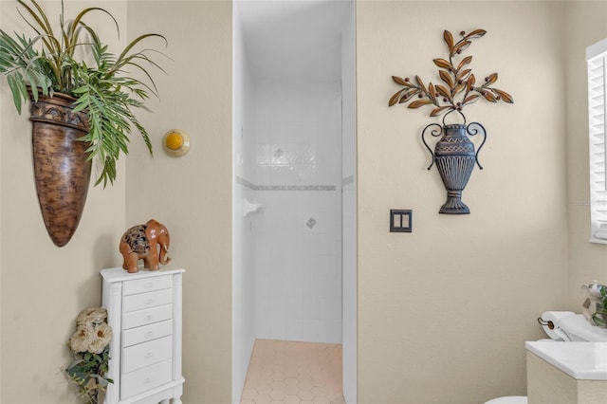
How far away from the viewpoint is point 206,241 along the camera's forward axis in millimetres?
1747

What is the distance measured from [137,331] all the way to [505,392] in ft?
6.33

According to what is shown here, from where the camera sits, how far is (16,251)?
118cm

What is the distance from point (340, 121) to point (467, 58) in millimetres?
1381

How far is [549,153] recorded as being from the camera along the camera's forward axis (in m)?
1.73

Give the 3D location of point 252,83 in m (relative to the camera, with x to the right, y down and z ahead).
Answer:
(-0.45, -1.06, 2.82)

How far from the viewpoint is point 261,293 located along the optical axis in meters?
3.01

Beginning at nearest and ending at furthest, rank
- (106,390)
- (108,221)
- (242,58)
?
(106,390)
(108,221)
(242,58)

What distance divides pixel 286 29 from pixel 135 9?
91cm

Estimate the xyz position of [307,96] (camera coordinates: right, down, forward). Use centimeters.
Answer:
(4, -101, 302)

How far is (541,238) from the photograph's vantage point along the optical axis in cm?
172

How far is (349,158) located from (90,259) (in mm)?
1507

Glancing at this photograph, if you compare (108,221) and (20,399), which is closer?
(20,399)

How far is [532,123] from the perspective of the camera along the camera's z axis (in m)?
1.73

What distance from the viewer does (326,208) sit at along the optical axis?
2.98 m

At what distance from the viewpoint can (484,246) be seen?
5.68 feet

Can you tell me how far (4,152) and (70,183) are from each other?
0.23 meters

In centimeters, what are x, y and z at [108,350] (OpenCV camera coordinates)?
(-88, 67, 143)

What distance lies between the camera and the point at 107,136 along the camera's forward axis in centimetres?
126

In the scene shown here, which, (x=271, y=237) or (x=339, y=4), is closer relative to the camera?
(x=339, y=4)

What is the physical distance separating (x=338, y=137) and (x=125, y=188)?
1.87 metres

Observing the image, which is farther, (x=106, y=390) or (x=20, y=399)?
(x=106, y=390)

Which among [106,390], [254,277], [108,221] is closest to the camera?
[106,390]
